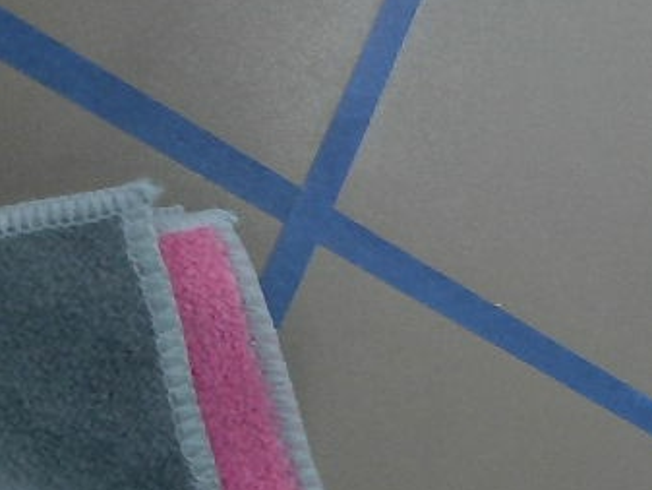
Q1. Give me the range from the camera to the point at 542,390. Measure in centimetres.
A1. around 25.8 centimeters

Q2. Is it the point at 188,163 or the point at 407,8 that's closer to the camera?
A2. the point at 188,163

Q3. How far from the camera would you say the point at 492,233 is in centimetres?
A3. around 25.6 centimeters

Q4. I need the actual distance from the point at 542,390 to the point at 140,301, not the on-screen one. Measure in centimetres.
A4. around 12.1 centimeters

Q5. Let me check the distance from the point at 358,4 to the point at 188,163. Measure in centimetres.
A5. around 6.8 centimeters

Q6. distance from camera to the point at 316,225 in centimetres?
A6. around 22.9 centimeters

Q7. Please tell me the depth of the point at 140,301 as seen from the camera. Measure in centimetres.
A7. around 20.3 centimeters

